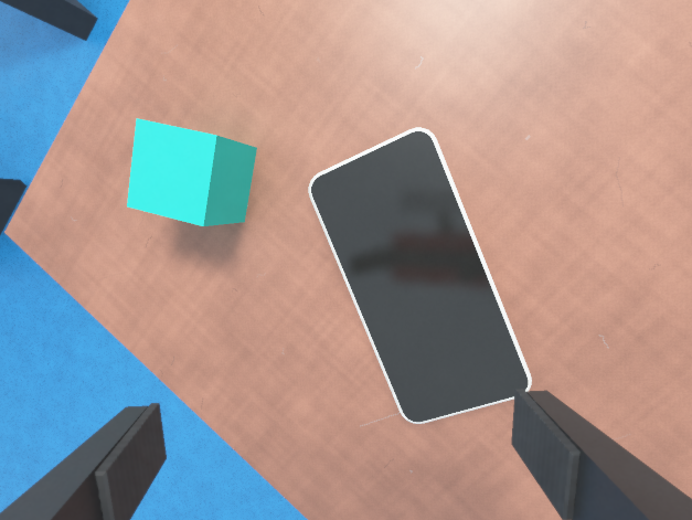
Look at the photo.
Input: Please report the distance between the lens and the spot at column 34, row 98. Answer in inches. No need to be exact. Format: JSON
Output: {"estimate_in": 53}
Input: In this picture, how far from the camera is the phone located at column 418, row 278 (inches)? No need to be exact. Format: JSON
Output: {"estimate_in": 8}
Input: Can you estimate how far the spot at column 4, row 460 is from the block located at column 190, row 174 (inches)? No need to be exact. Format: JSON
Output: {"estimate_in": 85}
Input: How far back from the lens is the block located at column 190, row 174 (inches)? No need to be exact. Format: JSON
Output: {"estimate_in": 7}
